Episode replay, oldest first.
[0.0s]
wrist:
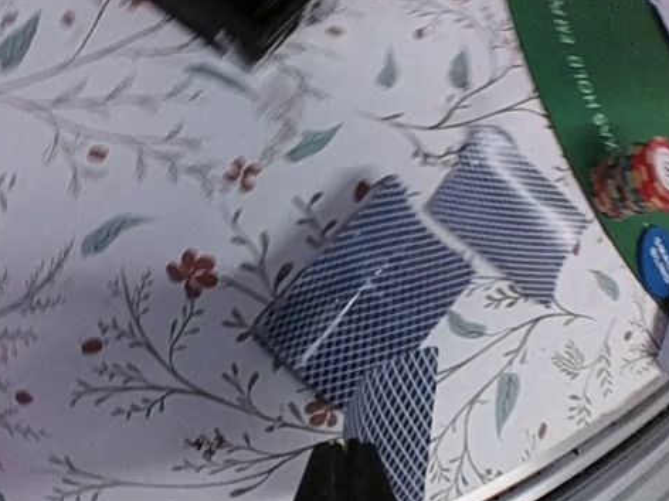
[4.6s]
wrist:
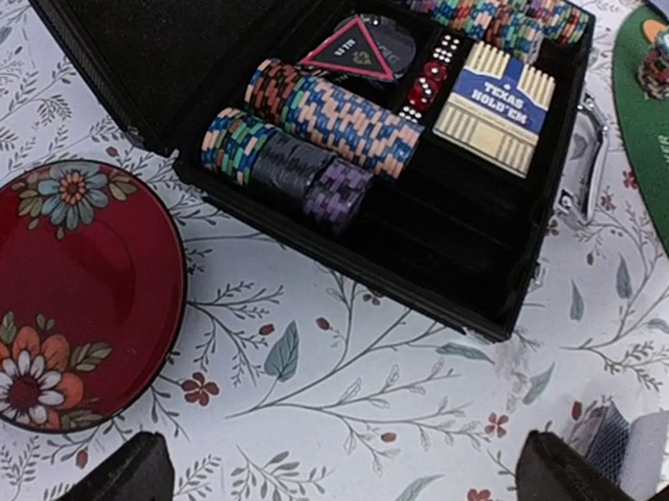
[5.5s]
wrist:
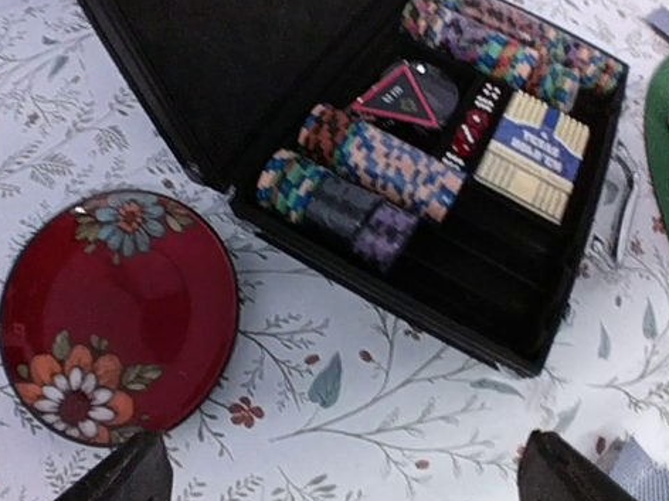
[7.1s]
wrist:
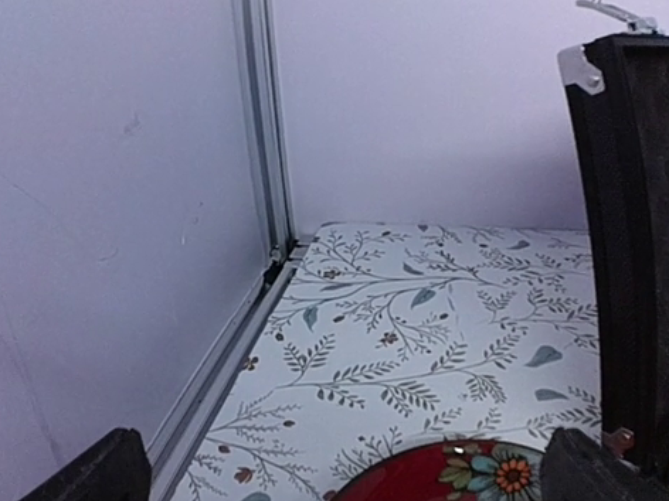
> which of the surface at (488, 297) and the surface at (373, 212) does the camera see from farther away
surface at (373, 212)
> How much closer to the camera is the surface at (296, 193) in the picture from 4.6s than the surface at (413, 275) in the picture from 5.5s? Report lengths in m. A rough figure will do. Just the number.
0.04
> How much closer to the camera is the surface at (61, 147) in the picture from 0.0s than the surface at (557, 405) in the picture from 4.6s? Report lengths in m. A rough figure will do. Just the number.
0.08
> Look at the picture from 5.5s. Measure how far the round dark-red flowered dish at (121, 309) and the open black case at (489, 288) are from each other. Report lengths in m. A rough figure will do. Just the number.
0.23
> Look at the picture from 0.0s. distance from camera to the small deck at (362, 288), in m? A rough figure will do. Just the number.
0.20
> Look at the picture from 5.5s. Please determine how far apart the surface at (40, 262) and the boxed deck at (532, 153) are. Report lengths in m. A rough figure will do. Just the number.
0.33
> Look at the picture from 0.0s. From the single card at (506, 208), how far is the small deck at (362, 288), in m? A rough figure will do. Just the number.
0.10
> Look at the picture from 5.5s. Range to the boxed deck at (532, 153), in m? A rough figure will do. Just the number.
0.31
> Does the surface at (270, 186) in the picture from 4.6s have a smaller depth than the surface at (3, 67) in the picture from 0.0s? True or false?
false
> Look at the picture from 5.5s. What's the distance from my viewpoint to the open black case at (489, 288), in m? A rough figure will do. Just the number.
0.29
